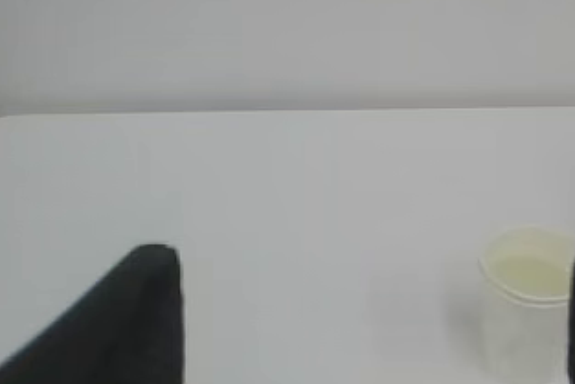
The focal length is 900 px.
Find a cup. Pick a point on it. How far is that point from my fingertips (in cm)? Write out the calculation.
Where the fingertips would meet: at (376, 311), depth: about 12.0 cm
Cup: at (526, 267), depth: about 62.6 cm
Forward = object depth - fingertip depth = 62.6 - 12.0 = 50.6 cm
Right of the fingertips: about 11.3 cm
Down from the fingertips: about 10.2 cm
Total distance = sqrt(forward^2 + right^2 + down^2) = sqrt(50.6^2 + 11.3^2 + 10.2^2) = 52.8 cm
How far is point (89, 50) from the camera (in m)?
0.854
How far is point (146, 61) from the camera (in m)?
0.866
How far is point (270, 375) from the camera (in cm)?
60.4
